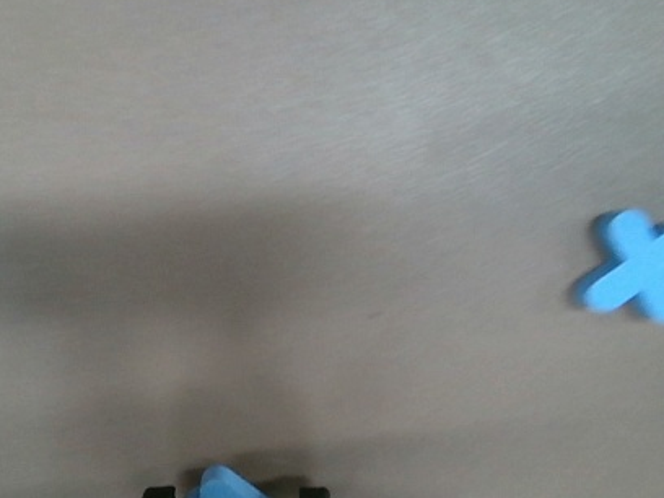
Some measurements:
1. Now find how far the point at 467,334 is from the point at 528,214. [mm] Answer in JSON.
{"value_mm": 32}
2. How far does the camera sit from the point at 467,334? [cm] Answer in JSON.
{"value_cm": 15.8}
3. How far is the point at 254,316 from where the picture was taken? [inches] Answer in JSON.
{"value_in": 6.0}
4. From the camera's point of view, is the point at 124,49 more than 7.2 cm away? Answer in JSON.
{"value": true}
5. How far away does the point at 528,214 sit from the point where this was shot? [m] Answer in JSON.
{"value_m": 0.156}
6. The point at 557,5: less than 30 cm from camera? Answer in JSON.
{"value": true}
